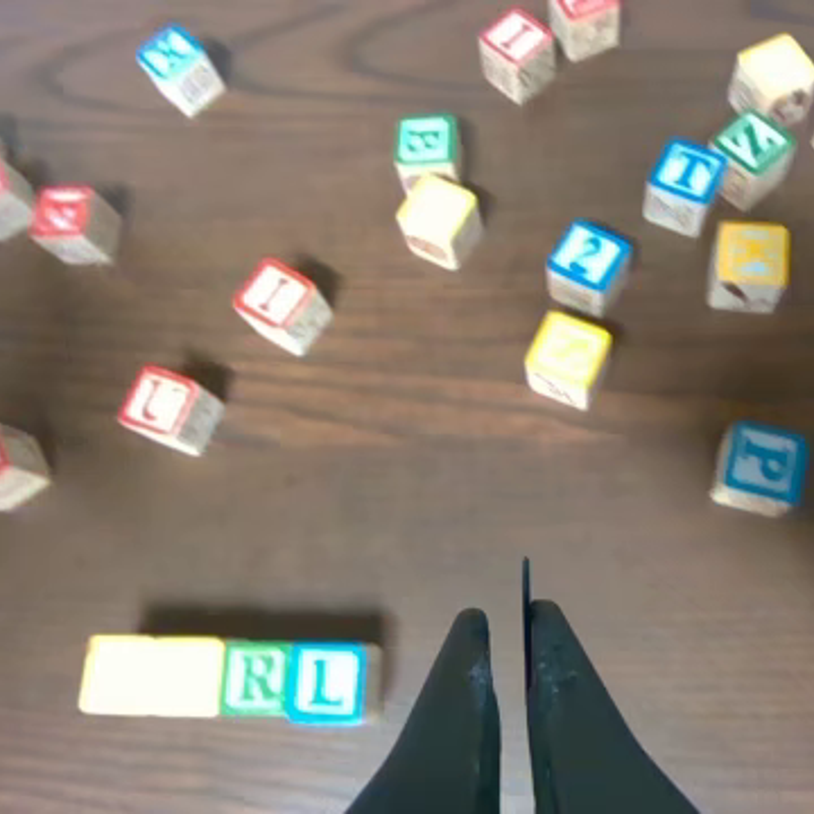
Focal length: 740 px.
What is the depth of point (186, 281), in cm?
40.2
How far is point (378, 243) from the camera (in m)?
0.40
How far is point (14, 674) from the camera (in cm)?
34.2
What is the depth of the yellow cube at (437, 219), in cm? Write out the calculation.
True size ≈ 4.2 cm
Edges: (405, 200), (476, 243)
Apparent size = √((476 − 405)² + (243 − 200)²) = 83 px
Distance = focal length × true size / apparent size = 740 × 4.2 / 83 = 37.4 cm
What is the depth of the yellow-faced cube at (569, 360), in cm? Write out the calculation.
True size ≈ 3.2 cm
Edges: (533, 346), (600, 372)
Apparent size = √((600 − 533)² + (372 − 346)²) = 72 px
Distance = focal length × true size / apparent size = 740 × 3.2 / 72 = 32.9 cm
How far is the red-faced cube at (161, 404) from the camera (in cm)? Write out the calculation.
True size ≈ 4.2 cm
Edges: (131, 389), (214, 431)
Apparent size = √((214 − 131)² + (431 − 389)²) = 93 px
Distance = focal length × true size / apparent size = 740 × 4.2 / 93 = 33.4 cm
